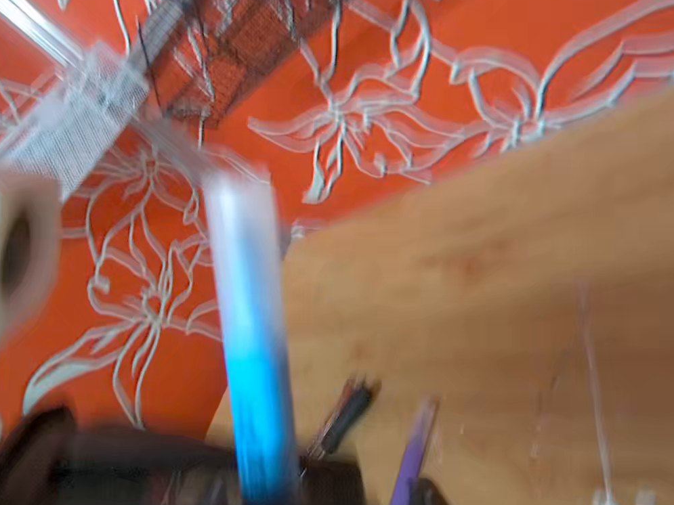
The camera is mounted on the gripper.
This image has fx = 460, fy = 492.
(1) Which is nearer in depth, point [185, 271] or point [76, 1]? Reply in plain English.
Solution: Of point [185, 271] and point [76, 1], nearest the camera position is point [76, 1].
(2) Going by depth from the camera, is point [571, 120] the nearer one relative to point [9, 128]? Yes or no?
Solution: yes
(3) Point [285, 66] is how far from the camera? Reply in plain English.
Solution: Seen from the camera, point [285, 66] lies at a depth of 61.5cm.
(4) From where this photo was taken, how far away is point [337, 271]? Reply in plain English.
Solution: Point [337, 271] lies at roughly 69.8cm from the camera.
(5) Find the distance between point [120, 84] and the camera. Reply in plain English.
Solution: From the lens, point [120, 84] is about 62.0cm away.
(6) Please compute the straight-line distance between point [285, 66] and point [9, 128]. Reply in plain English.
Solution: Measured in 3D, the distance from point [285, 66] to point [9, 128] is 41.4cm.
